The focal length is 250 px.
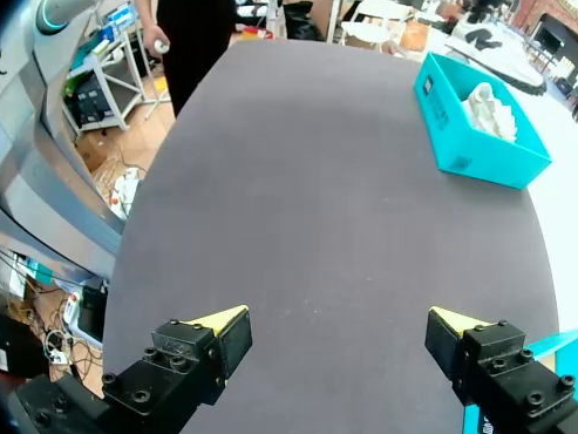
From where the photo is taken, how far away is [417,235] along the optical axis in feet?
1.310

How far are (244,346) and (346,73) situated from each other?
2.491ft

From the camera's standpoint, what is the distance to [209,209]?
43.3 cm

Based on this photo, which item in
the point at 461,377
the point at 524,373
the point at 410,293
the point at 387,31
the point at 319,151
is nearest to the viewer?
the point at 524,373

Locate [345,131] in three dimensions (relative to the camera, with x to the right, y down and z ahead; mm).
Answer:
(120, -191, 519)

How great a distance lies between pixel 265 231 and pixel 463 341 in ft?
1.192

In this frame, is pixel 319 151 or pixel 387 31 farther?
pixel 387 31

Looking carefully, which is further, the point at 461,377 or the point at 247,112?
the point at 247,112

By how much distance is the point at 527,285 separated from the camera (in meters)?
0.330

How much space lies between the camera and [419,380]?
283 mm

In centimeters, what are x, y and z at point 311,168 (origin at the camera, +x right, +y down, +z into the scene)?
(4.2, -9.4, 47.0)

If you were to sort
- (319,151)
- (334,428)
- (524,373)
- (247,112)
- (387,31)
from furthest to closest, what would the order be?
(387,31), (247,112), (319,151), (334,428), (524,373)

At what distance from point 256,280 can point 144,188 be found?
0.316 m

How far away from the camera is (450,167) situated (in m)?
0.448

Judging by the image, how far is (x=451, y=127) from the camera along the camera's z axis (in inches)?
16.29

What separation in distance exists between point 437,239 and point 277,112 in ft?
1.481

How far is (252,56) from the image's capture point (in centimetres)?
70.2

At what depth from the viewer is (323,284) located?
14.45 inches

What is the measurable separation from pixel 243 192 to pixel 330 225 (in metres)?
0.168

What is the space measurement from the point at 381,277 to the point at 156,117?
6.768ft

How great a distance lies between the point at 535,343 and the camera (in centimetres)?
25.7

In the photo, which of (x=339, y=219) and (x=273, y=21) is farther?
(x=273, y=21)

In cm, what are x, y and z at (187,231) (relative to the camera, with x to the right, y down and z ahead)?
(-18.3, 2.5, 41.4)
